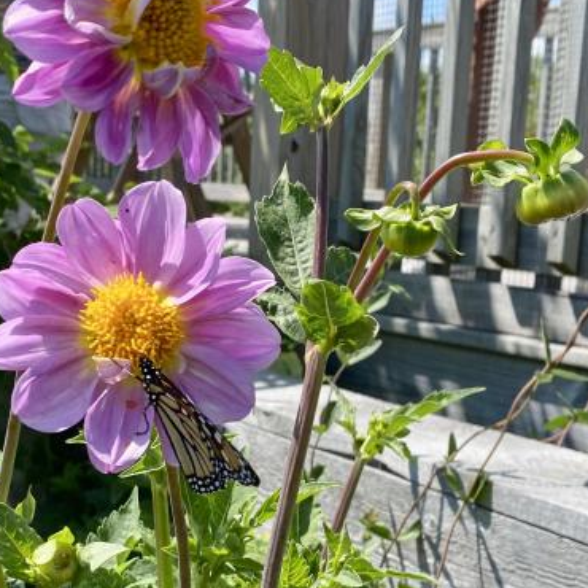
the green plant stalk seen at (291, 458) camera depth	0.436 m
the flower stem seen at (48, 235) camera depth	0.470 m
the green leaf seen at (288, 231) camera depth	0.487 m
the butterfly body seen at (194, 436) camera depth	0.428 m
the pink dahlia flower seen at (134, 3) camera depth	0.424 m
